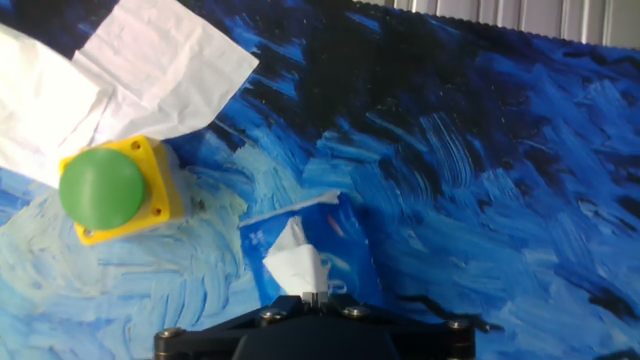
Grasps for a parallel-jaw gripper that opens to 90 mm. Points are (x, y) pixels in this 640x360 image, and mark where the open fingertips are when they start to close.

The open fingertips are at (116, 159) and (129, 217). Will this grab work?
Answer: No

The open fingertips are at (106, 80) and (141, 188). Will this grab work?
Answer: No

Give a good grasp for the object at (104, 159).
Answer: [[107, 132], [140, 244]]

